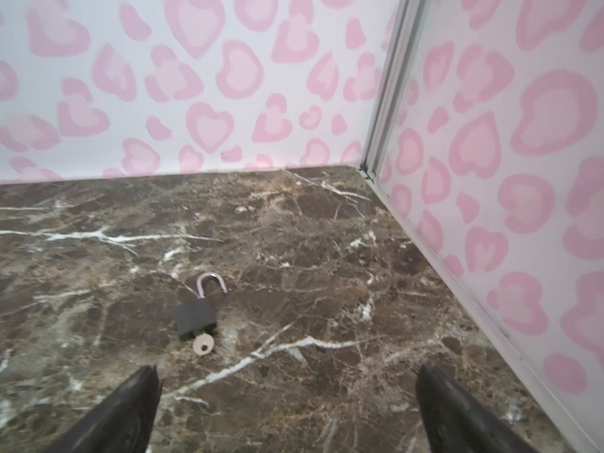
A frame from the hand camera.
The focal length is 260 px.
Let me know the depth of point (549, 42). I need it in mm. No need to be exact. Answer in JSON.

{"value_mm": 261}

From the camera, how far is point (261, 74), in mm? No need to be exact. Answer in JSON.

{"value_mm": 396}

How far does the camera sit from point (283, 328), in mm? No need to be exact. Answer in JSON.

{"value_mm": 240}

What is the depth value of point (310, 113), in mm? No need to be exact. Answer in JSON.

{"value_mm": 451}

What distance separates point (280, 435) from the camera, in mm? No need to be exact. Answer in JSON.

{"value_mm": 183}

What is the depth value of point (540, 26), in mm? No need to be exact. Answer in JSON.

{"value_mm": 267}

